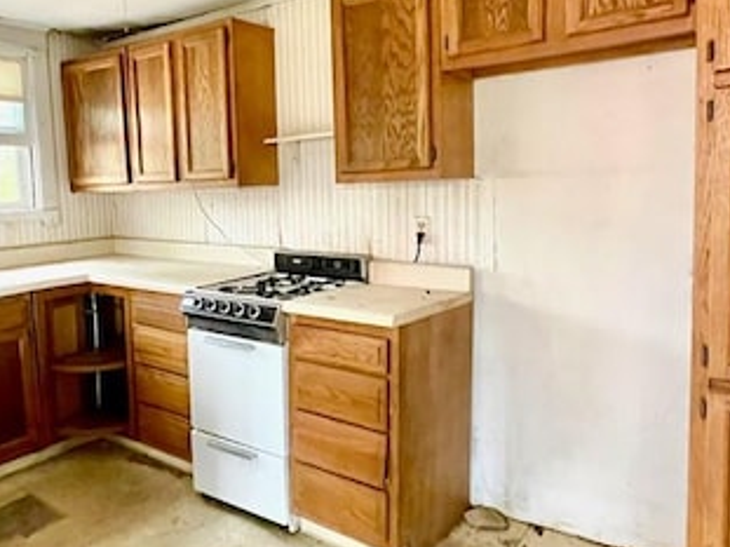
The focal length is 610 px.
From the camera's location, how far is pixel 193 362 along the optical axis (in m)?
2.84

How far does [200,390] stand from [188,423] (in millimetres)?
300

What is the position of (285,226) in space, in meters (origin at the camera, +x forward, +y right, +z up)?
(3.34, -0.47, 0.27)

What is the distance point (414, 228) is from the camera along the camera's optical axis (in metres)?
2.94

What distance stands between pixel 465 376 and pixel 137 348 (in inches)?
66.8

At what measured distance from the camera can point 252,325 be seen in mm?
2611

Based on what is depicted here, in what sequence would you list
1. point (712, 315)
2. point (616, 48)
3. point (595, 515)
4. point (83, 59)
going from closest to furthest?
point (712, 315) → point (616, 48) → point (595, 515) → point (83, 59)

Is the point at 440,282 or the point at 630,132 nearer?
the point at 630,132

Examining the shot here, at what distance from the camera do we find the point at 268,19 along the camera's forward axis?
320 cm

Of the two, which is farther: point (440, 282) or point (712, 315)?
point (440, 282)

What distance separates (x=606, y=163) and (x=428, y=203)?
0.76 metres

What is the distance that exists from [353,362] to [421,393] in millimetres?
302

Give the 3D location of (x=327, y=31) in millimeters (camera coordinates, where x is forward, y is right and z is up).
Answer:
(3031, -217, 1244)

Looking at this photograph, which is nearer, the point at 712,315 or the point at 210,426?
the point at 712,315

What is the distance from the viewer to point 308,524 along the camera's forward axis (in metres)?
2.68

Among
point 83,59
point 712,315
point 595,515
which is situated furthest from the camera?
point 83,59

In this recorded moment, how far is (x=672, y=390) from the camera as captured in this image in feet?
8.22

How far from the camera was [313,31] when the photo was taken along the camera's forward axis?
121 inches

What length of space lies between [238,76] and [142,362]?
160 cm

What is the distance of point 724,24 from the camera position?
5.57 feet

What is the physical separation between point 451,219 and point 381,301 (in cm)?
57

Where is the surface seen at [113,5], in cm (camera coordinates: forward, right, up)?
(316, -143, 151)

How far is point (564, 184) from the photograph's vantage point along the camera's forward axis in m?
2.58
